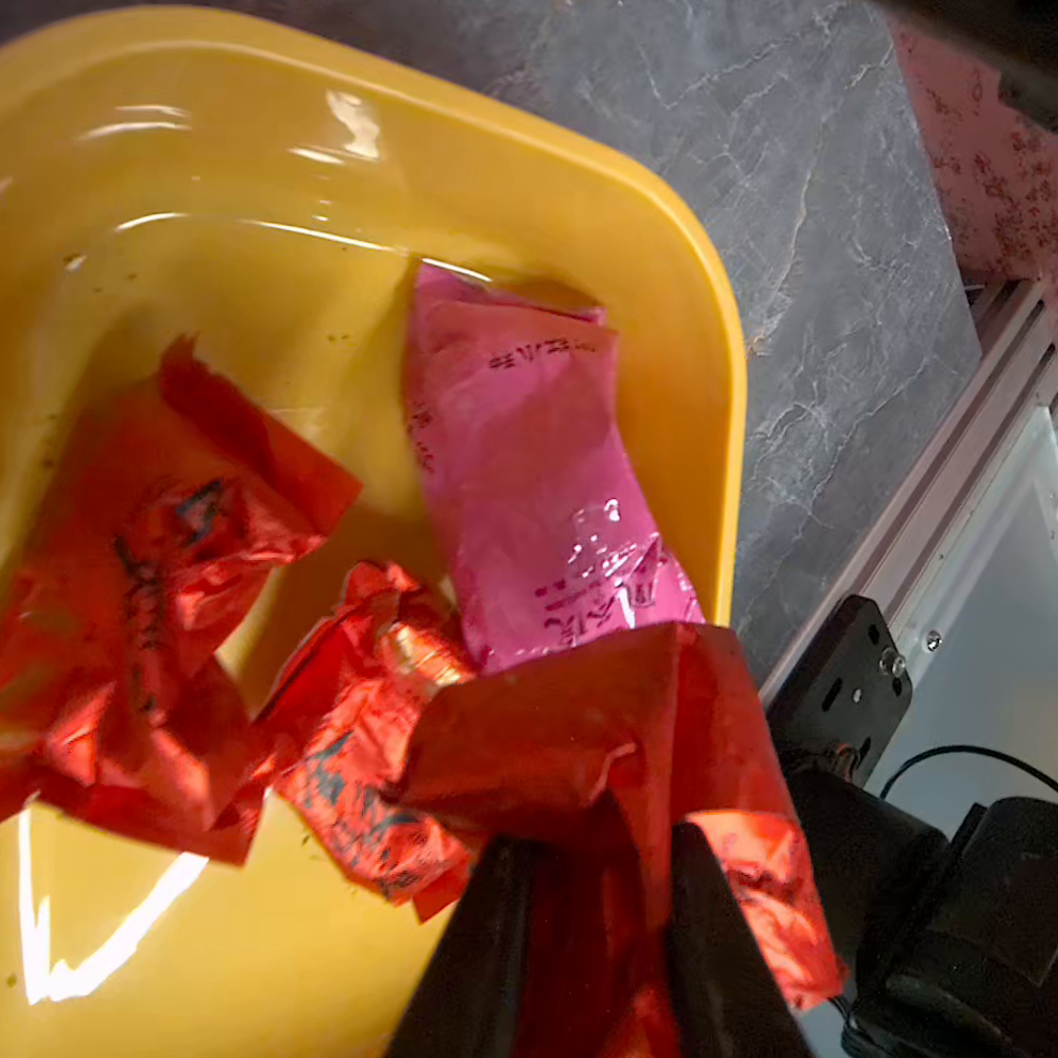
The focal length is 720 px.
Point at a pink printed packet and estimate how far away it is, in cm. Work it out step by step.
Location: (563, 567)
Edge pixels: (421, 482), (617, 427)
Size in pixels = √((617 − 421)² + (482 − 427)²) = 204 px
Actual size ≈ 5.0 cm
Distance from the camera = focal length × actual size / size in pixels = 720 × 5.0 / 204 = 17.6 cm
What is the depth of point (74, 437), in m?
0.147
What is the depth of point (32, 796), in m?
0.131
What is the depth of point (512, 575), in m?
0.164
